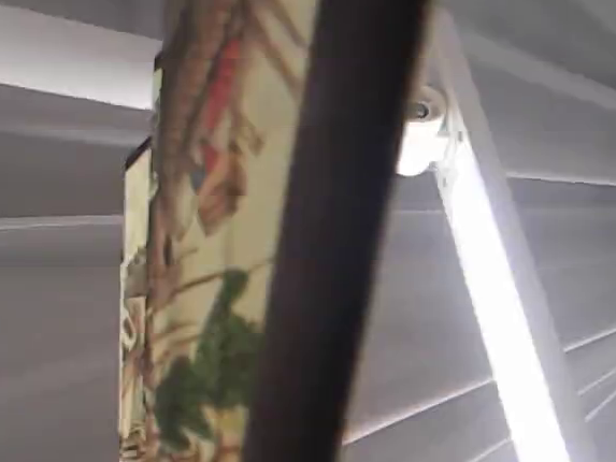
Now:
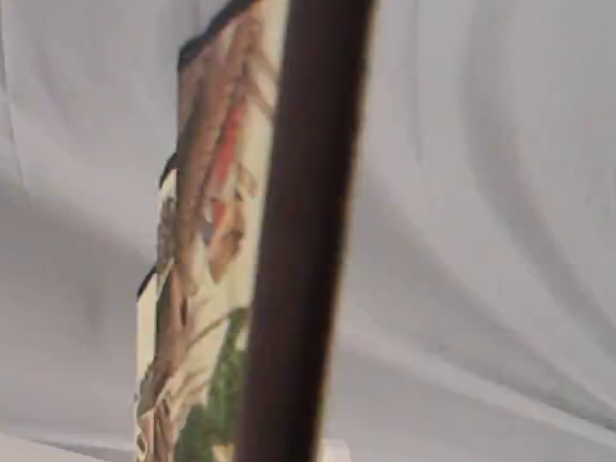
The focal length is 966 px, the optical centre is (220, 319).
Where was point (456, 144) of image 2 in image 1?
out of view
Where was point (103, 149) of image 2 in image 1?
out of view
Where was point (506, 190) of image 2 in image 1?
out of view
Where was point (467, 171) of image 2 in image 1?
out of view
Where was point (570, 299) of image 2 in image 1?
out of view
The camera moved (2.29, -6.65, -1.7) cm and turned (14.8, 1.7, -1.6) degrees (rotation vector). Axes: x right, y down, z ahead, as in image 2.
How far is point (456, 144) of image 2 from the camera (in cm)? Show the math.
Match in image 1: out of view, so can't triangulate
Depth ≈ 123.3 cm
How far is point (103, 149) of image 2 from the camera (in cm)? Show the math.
Match in image 1: out of view, so can't triangulate
Depth ≈ 121.6 cm
